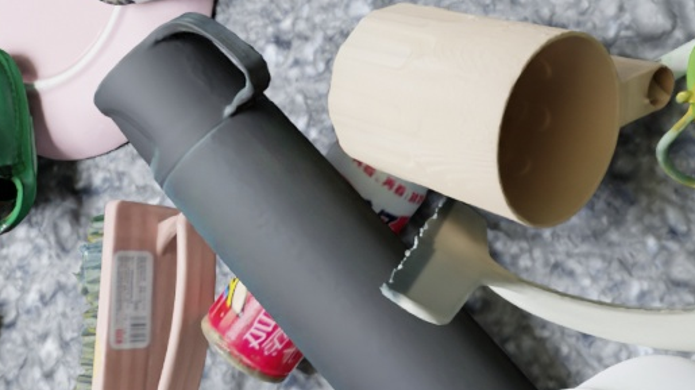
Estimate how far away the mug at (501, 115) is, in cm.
55.9
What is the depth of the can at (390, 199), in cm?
62.4
